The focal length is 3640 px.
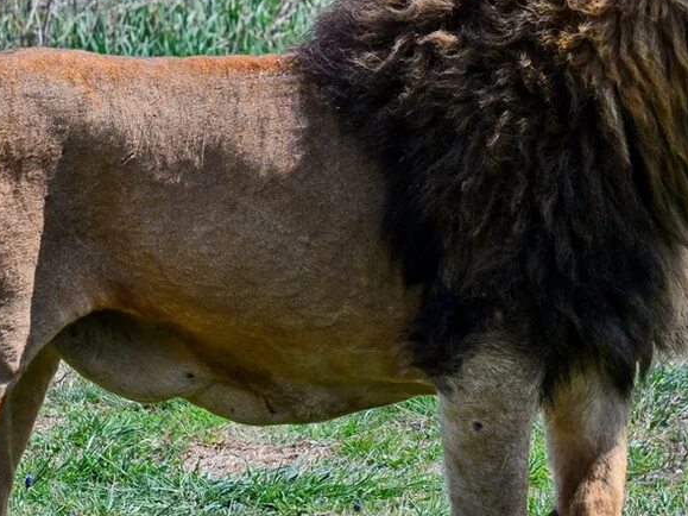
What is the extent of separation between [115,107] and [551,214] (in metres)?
0.99

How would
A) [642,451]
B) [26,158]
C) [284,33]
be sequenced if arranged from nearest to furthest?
1. [26,158]
2. [642,451]
3. [284,33]

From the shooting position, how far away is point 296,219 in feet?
26.6

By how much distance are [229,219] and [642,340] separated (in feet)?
3.30

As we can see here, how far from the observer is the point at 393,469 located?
1094cm

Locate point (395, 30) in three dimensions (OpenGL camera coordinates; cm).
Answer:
(12, 53, -845)

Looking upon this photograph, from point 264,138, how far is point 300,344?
0.48 meters

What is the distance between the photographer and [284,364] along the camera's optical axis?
331 inches

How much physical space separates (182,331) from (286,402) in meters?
0.38

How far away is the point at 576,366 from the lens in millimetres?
8279

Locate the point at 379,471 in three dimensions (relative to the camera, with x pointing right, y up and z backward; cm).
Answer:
(11, -64, -1086)

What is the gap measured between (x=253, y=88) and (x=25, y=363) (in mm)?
876

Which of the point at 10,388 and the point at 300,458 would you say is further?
the point at 300,458

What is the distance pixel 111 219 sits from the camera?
26.3 feet

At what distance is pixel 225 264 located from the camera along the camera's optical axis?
26.5 feet

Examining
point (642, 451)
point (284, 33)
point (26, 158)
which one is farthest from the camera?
point (284, 33)

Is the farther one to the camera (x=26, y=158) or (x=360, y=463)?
(x=360, y=463)

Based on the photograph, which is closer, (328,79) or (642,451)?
(328,79)

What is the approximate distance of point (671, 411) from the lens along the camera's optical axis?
11.3 m

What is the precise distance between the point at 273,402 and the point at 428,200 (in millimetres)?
789

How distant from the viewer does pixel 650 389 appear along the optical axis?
11.6m

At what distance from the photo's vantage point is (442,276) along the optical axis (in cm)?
809

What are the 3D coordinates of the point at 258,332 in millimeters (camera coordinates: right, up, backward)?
(-193, -168, -8226)
